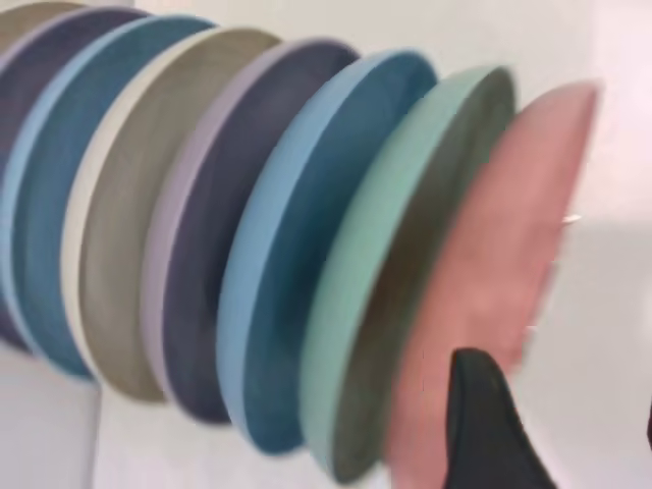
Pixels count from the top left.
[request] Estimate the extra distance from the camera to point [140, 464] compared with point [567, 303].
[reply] 10.7 centimeters
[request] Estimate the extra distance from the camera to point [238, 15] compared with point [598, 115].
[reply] 7.0 centimeters
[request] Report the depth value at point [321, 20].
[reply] 40.5 centimeters
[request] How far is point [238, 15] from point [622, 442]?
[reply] 36.1 centimeters
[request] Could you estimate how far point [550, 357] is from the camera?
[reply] 37.4 centimeters
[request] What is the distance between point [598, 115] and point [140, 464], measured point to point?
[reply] 39.8 centimeters
